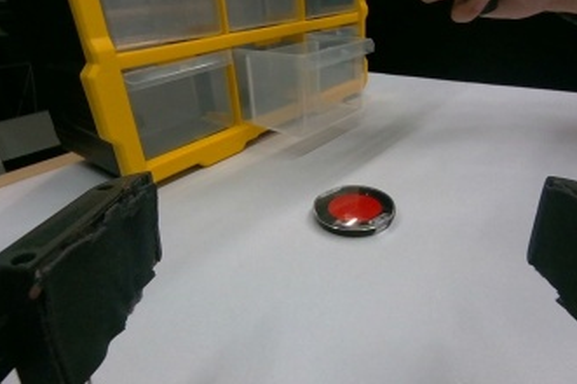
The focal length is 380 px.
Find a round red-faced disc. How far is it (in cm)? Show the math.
Position in the image: (352, 208)
Edges: (314, 211), (393, 211)
Apparent size = 393 - 314 = 79 px
Actual size ≈ 5.8 cm
Depth = focal length * actual size / apparent size = 380 * 5.8 / 79 = 27.9 cm
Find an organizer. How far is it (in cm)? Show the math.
Position in the image: (225, 48)
Edges: (81, 73), (365, 73)
Apparent size = 365 - 81 = 284 px
Actual size ≈ 28.3 cm
Depth = focal length * actual size / apparent size = 380 * 28.3 / 284 = 37.9 cm
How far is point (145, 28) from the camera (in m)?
0.317
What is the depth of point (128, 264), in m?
0.080
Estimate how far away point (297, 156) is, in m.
0.399
